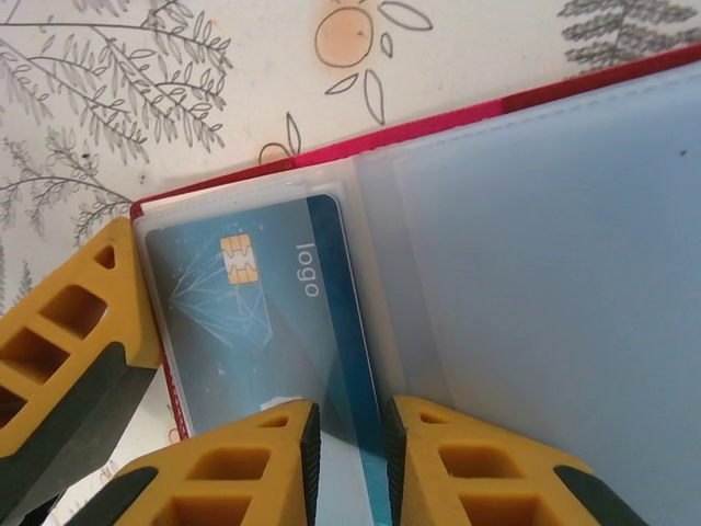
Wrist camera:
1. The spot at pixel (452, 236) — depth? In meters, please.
about 0.081 m
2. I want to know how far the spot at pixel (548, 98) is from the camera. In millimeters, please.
about 69 mm
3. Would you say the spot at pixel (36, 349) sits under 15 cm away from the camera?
yes
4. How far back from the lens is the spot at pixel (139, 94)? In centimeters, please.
about 11.3 cm
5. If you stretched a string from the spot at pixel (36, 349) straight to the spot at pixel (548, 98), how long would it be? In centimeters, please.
about 11.1 cm
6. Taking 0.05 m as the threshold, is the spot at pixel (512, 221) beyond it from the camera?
yes
